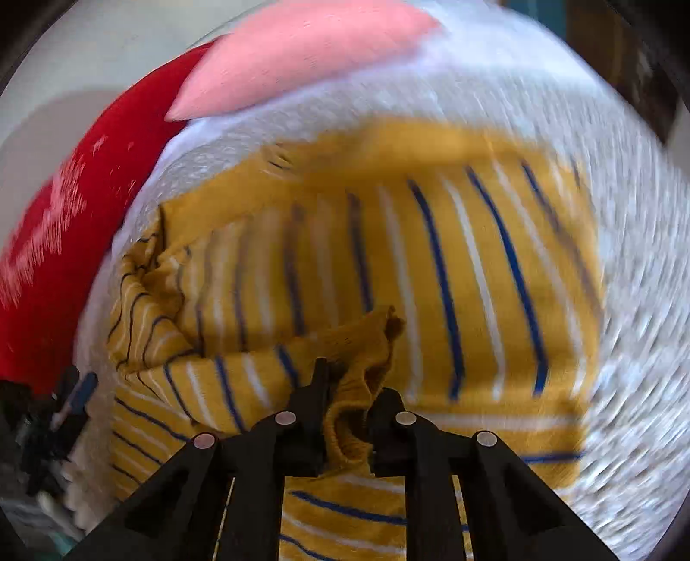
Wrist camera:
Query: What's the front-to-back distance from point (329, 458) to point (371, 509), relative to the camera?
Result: 2.4 centimetres
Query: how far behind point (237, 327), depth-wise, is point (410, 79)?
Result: 7.2 centimetres
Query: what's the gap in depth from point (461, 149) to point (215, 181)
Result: 10.7 centimetres
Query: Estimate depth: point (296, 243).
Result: 17.6 centimetres
